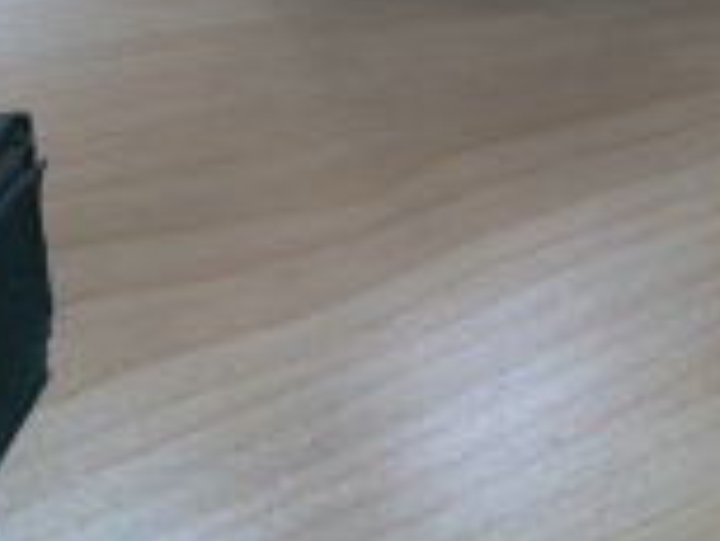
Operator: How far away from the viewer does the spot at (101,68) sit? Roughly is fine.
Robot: 23 cm
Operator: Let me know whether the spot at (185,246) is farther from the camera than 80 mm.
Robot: yes
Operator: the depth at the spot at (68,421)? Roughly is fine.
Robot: 17 cm
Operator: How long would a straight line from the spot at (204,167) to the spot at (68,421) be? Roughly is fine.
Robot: 7 cm
